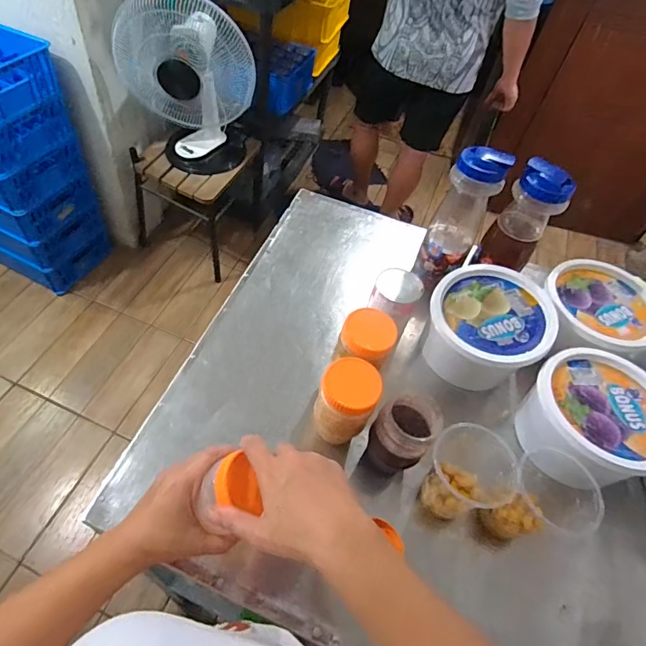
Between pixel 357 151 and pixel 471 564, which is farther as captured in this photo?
pixel 357 151

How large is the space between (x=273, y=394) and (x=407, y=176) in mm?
1685

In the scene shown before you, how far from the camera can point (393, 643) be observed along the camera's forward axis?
329 mm

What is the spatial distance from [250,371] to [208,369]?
6.6 cm

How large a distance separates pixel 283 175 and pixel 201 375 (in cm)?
192.7

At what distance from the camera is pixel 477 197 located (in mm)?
751

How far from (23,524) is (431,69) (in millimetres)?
1981

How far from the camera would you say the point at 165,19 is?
1317 millimetres

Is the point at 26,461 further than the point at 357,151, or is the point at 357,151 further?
the point at 357,151

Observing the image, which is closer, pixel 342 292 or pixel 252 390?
pixel 252 390

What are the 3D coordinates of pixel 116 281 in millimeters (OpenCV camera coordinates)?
(-908, -182, 1899)

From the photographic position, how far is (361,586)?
34.4 cm

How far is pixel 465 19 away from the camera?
1.465 metres

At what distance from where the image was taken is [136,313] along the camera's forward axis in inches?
71.48

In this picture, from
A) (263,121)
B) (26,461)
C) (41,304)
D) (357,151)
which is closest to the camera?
(26,461)

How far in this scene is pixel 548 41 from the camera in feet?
6.209

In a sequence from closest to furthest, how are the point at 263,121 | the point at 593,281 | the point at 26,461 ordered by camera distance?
the point at 593,281
the point at 26,461
the point at 263,121

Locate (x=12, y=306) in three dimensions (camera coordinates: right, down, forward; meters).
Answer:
(-1.282, -0.070, 1.750)

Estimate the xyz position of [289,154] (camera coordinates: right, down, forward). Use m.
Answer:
(-0.192, -0.955, 2.496)

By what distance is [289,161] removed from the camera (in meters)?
2.488

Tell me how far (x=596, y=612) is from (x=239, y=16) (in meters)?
1.821

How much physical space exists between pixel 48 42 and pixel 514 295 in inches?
58.09

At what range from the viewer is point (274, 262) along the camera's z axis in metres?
0.860
